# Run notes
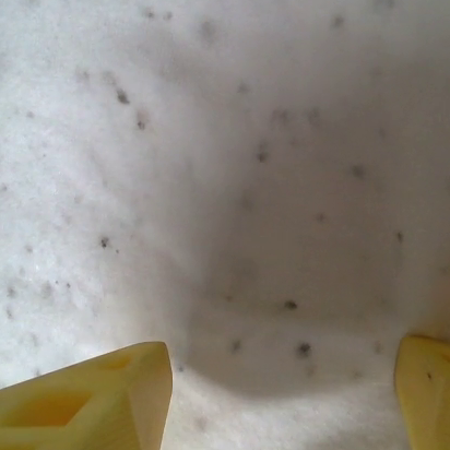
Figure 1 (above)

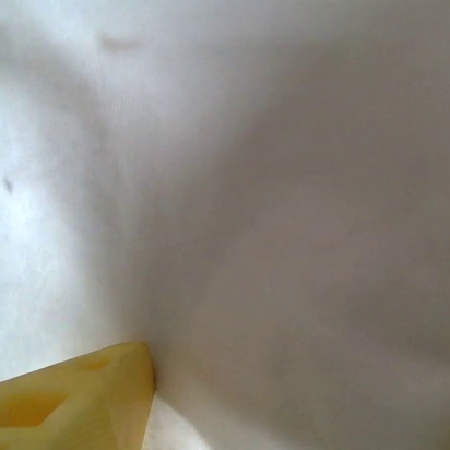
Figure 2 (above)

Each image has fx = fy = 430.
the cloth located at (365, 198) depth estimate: 9.7cm.
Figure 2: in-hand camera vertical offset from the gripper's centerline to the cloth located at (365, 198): 3.0cm up.
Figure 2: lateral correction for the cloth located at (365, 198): 1.8cm right.
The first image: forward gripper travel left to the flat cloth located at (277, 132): 0.9cm.
